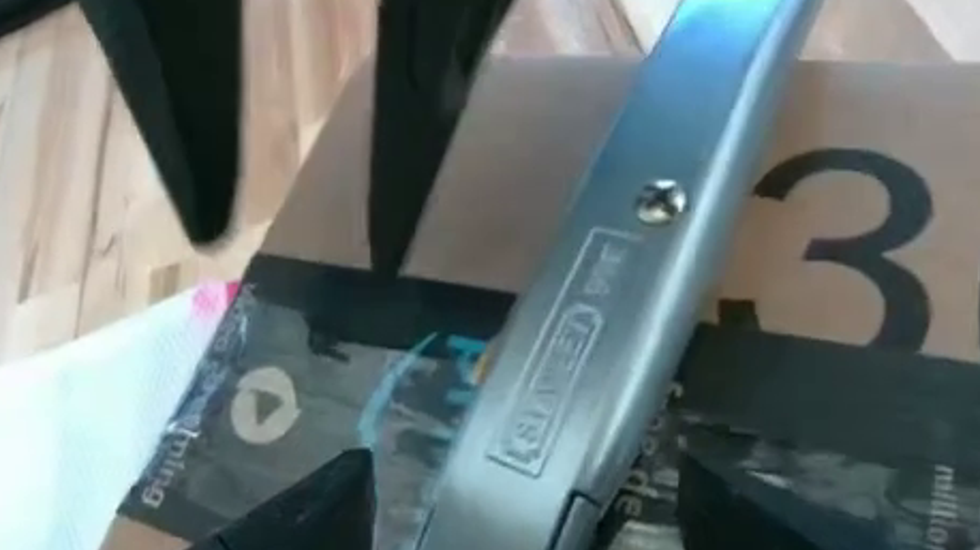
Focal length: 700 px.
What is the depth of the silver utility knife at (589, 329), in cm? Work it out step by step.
Actual size ≈ 3.1 cm
Endpoints: (520, 298), (674, 368)
Apparent size = √((674 − 520)² + (368 − 298)²) = 169 px
Depth = focal length × actual size ÷ apparent size = 700 × 3.1 ÷ 169 = 12.8 cm
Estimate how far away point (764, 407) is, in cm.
12.2
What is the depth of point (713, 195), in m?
0.128
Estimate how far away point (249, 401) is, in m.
0.159
